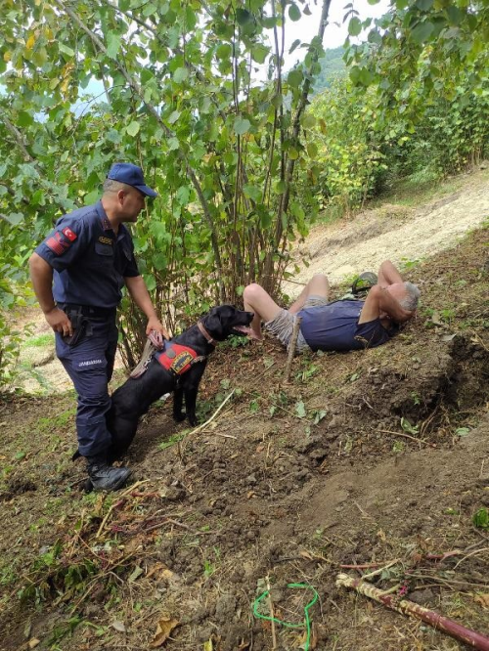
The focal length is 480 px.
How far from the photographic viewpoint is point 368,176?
11883mm

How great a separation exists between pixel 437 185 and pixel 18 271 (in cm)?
1054

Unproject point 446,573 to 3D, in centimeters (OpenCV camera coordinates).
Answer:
(71, 87, 168)

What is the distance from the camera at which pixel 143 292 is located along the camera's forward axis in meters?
3.43

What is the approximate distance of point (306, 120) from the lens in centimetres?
332

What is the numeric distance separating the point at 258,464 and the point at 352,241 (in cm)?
806

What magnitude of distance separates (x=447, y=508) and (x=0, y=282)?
417 cm

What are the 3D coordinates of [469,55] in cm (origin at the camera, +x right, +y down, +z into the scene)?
(178, -214, 377)

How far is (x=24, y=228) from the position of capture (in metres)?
3.75

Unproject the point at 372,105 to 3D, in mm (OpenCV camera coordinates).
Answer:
(2587, -4471, 9664)

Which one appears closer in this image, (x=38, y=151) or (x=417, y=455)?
(x=417, y=455)

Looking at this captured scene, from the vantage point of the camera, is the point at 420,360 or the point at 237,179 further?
the point at 237,179

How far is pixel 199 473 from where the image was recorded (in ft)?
8.80

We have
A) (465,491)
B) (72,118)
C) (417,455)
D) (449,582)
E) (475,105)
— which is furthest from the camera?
(475,105)

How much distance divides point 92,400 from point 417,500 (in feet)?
6.32

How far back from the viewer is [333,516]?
217cm

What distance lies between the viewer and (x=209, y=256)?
418cm

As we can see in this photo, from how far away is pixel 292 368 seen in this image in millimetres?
3781

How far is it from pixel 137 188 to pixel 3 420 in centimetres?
318

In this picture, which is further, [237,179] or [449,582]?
[237,179]

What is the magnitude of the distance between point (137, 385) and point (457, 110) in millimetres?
10487

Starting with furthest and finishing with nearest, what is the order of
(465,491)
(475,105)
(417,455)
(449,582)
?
(475,105) → (417,455) → (465,491) → (449,582)

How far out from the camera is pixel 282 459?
2680 millimetres
